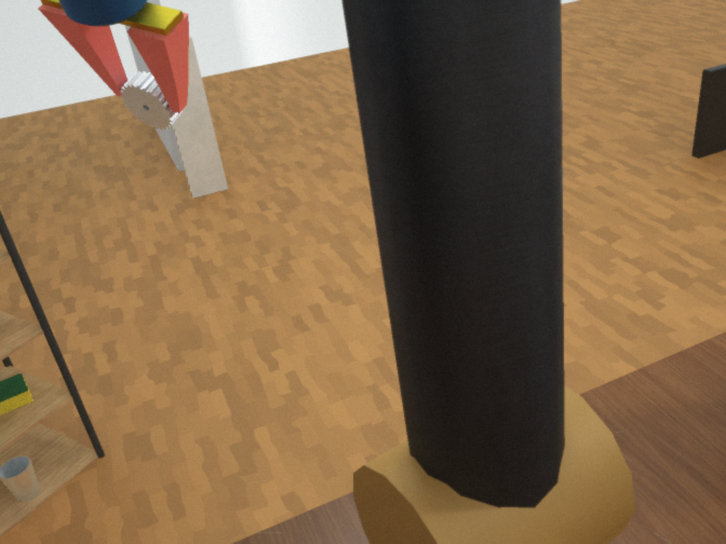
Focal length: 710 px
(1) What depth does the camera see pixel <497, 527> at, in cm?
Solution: 29.0
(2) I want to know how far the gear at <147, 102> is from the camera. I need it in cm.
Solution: 58.6
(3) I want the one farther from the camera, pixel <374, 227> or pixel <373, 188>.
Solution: pixel <374, 227>
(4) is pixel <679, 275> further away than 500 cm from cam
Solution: No.
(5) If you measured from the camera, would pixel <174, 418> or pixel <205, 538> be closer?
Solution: pixel <205, 538>
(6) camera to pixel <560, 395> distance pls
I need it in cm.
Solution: 29.0
